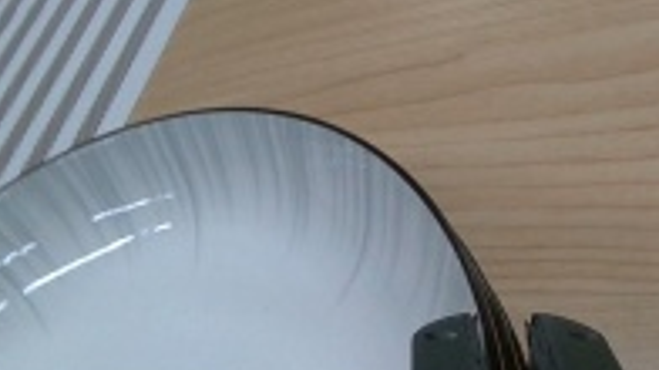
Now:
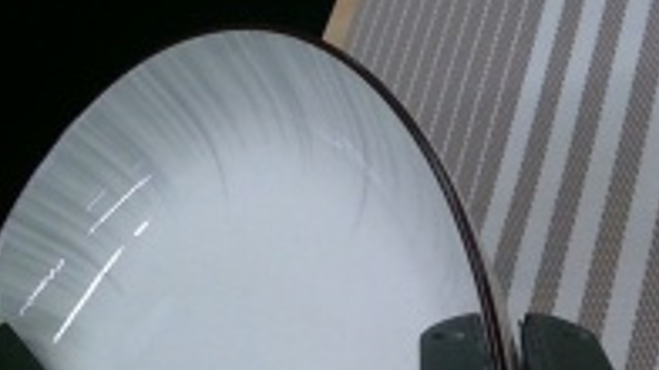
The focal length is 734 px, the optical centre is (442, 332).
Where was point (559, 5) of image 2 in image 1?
out of view
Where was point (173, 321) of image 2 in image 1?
out of view
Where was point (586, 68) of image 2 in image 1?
out of view
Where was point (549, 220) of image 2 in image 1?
out of view
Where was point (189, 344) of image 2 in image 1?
out of view
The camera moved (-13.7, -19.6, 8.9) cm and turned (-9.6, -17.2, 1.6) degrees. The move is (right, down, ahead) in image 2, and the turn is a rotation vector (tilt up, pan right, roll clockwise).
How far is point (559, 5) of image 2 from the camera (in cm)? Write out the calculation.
Match in image 1: out of view, so can't triangulate
Depth ≈ 33.6 cm
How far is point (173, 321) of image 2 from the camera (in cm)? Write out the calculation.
Match in image 1: out of view, so can't triangulate
Depth ≈ 18.7 cm
